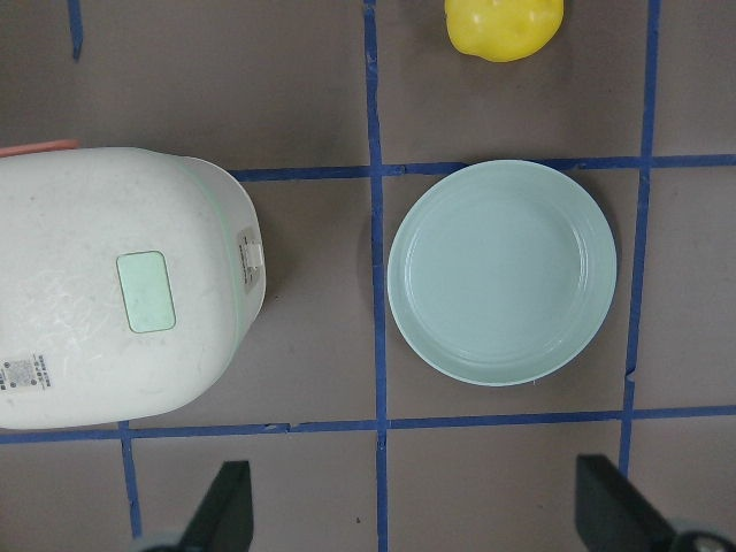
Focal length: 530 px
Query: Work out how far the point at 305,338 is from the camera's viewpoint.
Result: 497 millimetres
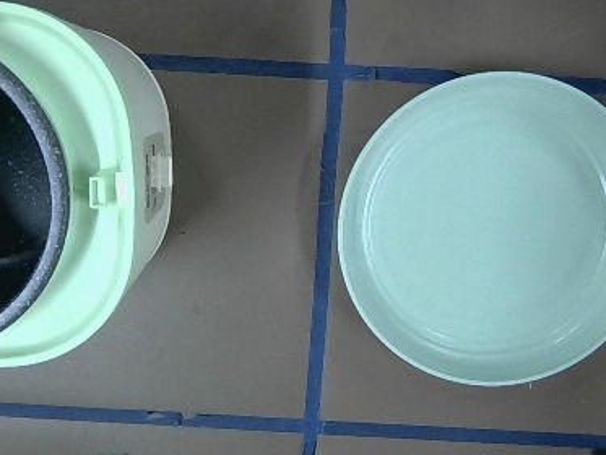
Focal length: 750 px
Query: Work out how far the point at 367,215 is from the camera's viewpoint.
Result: 477 millimetres
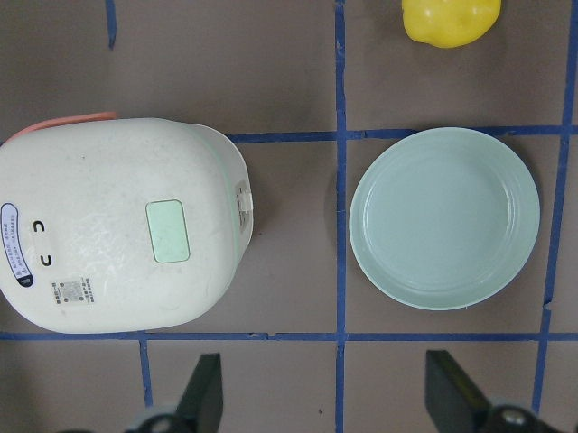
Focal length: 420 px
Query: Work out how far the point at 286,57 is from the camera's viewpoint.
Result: 445 millimetres
